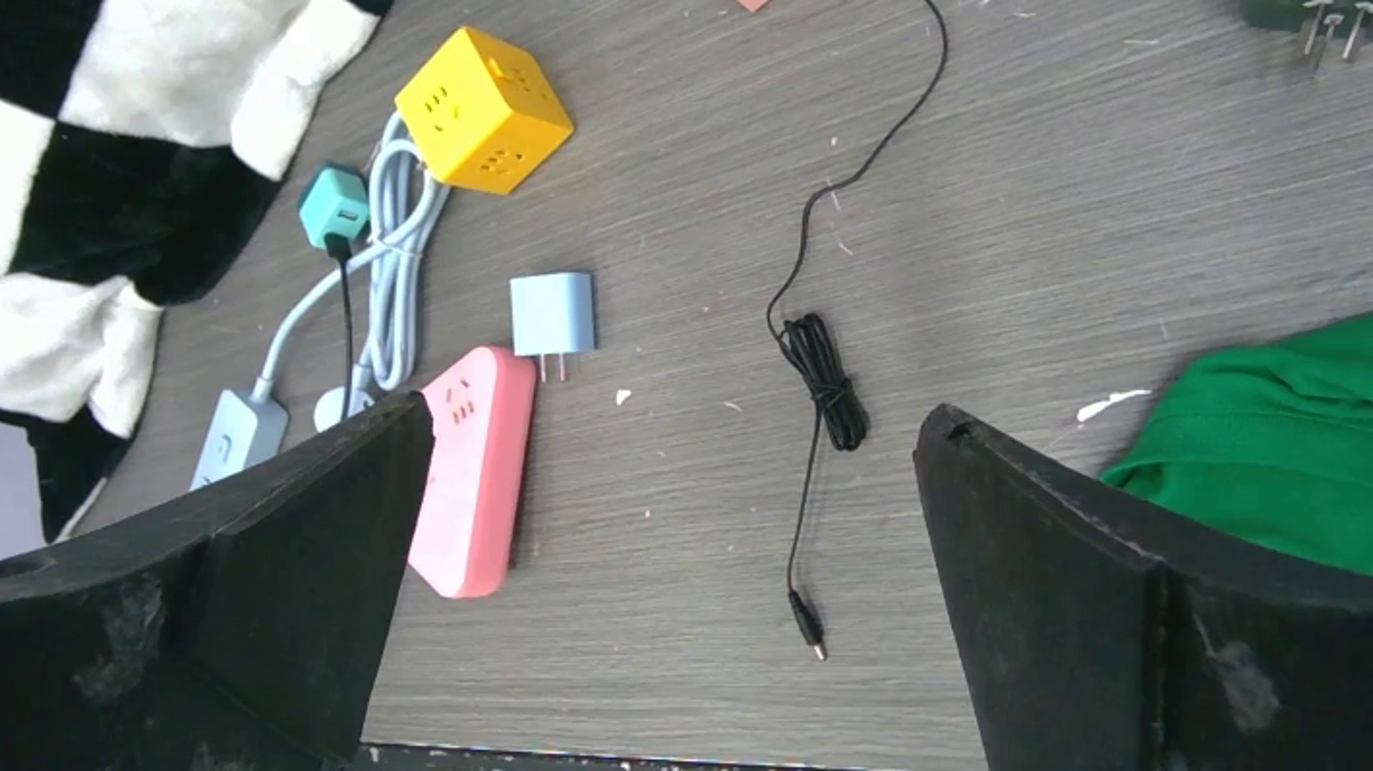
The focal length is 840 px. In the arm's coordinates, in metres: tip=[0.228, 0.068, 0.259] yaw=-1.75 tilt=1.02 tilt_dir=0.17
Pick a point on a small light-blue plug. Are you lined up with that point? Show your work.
Small light-blue plug: pixel (552, 314)
Where the gripper would land if lowered vertically: (953, 384)
Offset right in the picture ~ -0.197 m
Offset up in the picture ~ 0.037 m
Picture right, in the arm's axes = (cos(yaw), sin(yaw)) = (cos(-1.75), sin(-1.75)) = (-0.178, -0.984)
Picture up, in the arm's axes = (-sin(yaw), cos(yaw)) = (0.984, -0.178)
Move = offset right * picture right + offset up * picture up = -0.197 * (-0.178, -0.984) + 0.037 * (0.984, -0.178) = (0.071, 0.187) m
Target = tip + move = (0.228, 0.068) + (0.071, 0.187) = (0.299, 0.255) m
Length of the move = sqrt(0.071**2 + 0.187**2) = 0.200 m
Lined up (within 0.02 m)? 0.200 >= 0.02, so no
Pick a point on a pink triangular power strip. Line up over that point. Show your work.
Pink triangular power strip: pixel (472, 472)
Where the gripper would land if lowered vertically: (953, 384)
Offset right in the picture ~ -0.242 m
Offset up in the picture ~ -0.047 m
Picture right, in the arm's axes = (cos(yaw), sin(yaw)) = (cos(-1.75), sin(-1.75)) = (-0.178, -0.984)
Picture up, in the arm's axes = (-sin(yaw), cos(yaw)) = (0.984, -0.178)
Move = offset right * picture right + offset up * picture up = -0.242 * (-0.178, -0.984) + (-0.047) * (0.984, -0.178) = (-0.003, 0.246) m
Target = tip + move = (0.228, 0.068) + (-0.003, 0.246) = (0.225, 0.314) m
Length of the move = sqrt((-0.003)**2 + 0.246**2) = 0.246 m
Lined up to begin with (within 0.02 m)? 0.246 >= 0.02, so no
